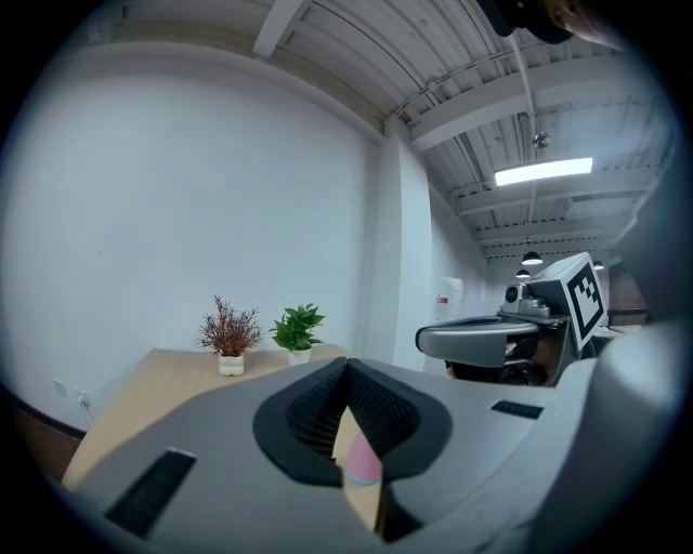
Is point (473, 359) set back farther from the camera than point (494, 247)? Return a boolean.
Answer:
False
Is point (329, 158) set back farther from the camera than point (472, 200)? Return a boolean.
Answer:
False
Is point (207, 253) set back farther from the camera than point (491, 219)? Return a boolean.
Answer:
False
